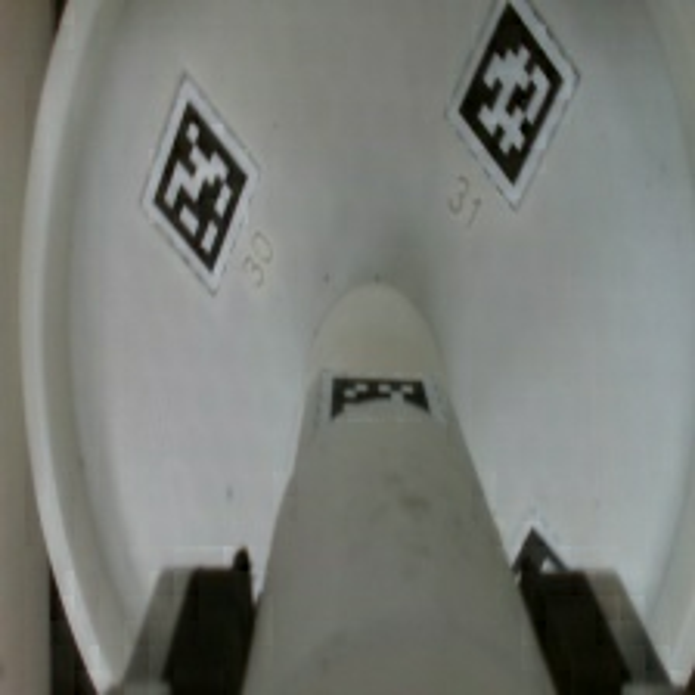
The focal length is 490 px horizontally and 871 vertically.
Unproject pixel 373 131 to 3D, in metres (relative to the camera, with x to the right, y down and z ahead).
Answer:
(0.006, -0.034, 0.140)

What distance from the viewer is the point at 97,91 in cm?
13.7

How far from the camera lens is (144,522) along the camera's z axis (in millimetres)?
161

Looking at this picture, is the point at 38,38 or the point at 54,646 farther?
the point at 54,646

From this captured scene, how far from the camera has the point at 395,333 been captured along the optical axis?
0.114 m

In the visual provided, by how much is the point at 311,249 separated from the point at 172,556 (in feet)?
0.246

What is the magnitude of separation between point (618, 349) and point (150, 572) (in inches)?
6.02

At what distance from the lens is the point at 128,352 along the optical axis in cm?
15.3

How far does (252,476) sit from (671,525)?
0.131 meters

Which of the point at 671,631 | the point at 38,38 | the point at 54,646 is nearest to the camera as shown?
the point at 38,38

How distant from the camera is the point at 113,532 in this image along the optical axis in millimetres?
161

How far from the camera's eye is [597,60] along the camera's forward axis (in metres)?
0.134

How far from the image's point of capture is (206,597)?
0.080 meters

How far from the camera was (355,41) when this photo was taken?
136 millimetres

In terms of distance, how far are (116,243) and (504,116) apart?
11.5 centimetres

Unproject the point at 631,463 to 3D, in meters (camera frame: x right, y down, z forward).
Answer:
(0.085, 0.021, 0.150)

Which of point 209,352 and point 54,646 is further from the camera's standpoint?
point 54,646

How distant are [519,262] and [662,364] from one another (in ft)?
0.151

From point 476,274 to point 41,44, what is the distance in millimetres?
124

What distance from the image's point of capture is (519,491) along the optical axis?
15.4 centimetres

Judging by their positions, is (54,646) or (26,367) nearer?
(26,367)

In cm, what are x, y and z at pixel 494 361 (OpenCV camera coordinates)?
(4.3, 0.3, 14.8)

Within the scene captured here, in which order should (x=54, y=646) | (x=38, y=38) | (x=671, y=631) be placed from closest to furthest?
(x=38, y=38) → (x=671, y=631) → (x=54, y=646)
